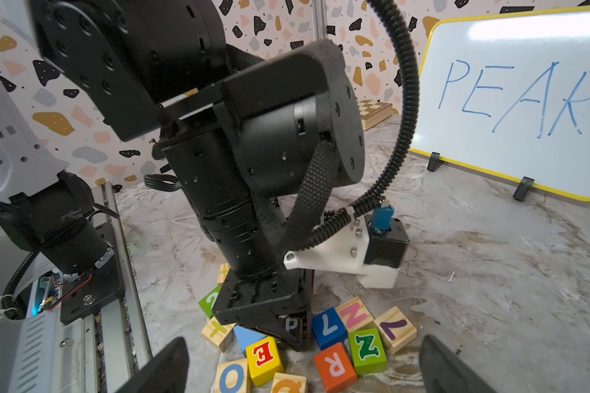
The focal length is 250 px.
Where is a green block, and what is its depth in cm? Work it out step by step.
Position in the image: (365, 342)
Opposite edges: (351, 354), (383, 348)
Apparent span = sqrt((383 - 351)**2 + (354 - 348)**2) = 33 px
Actual span ~ 2.9 cm
Depth = focal length * actual span / apparent span = 250 * 2.9 / 33 = 22.0 cm
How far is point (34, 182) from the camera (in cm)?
29.0
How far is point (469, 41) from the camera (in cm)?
40.5
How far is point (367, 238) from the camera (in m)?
0.176
